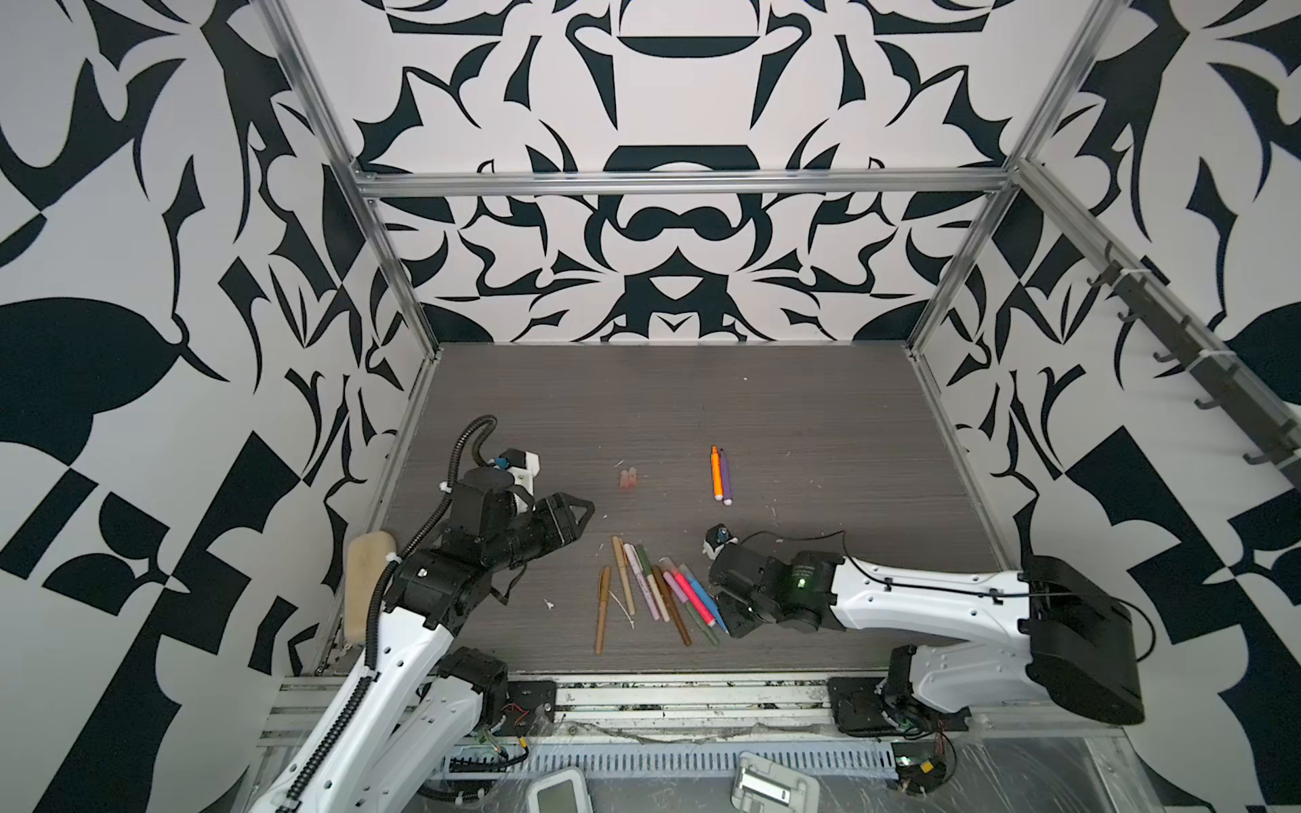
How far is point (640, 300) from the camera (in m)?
1.171
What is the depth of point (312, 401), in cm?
85.6
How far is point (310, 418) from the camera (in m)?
0.865
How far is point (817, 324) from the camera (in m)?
1.242
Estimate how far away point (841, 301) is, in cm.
119.3
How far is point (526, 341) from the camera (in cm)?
126.5
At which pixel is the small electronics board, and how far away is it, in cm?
(917, 763), 71.7 cm
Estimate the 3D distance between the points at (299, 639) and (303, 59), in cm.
90.6
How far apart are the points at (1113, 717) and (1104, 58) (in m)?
0.897
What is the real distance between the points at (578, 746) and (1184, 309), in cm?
98.1
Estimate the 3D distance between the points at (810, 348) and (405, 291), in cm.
93.8
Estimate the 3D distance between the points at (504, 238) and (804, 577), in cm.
85.0
